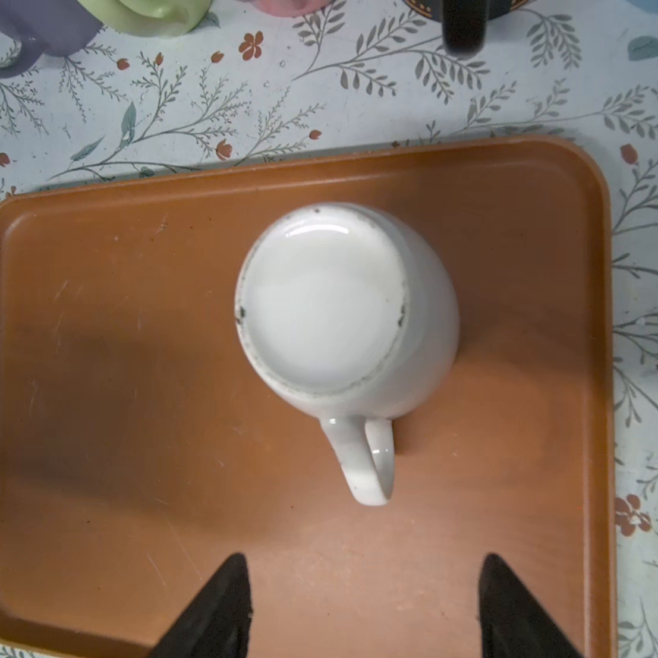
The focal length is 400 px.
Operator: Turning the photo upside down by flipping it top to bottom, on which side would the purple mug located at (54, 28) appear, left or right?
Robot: left
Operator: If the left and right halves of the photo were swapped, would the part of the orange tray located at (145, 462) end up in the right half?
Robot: yes
